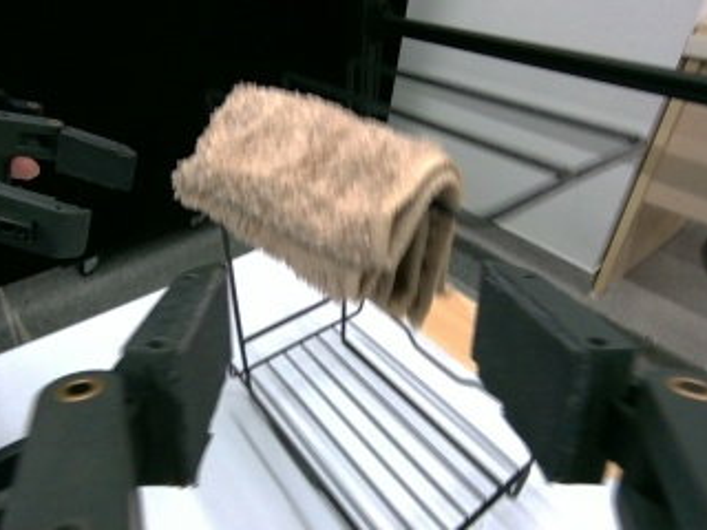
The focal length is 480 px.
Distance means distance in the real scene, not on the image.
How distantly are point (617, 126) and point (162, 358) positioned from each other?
4.654ft

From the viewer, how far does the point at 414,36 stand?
1241 mm

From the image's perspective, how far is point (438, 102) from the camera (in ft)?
5.36

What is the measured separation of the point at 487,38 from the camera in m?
1.09

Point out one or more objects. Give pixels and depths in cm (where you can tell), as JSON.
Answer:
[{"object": "rack", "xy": [376, 431], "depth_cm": 39.3}, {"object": "towel", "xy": [321, 199]}]

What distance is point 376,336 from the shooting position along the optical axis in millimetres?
479

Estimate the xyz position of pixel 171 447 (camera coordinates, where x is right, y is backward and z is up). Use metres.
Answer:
(-0.027, -0.070, -0.027)

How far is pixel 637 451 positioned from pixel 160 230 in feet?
5.36

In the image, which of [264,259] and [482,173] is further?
[482,173]

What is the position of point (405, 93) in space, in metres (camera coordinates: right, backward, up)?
(0.180, -1.719, 0.607)

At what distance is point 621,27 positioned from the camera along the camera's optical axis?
1.15 m

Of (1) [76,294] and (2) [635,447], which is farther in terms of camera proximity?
(1) [76,294]

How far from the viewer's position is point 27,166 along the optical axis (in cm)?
26.2

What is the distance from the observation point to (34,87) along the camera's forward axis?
3.511 ft

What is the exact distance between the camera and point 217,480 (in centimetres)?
35.3

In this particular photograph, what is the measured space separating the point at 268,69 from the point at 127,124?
17.51 inches

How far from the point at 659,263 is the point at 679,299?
174 mm

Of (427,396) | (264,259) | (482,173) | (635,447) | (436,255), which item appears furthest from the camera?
(482,173)
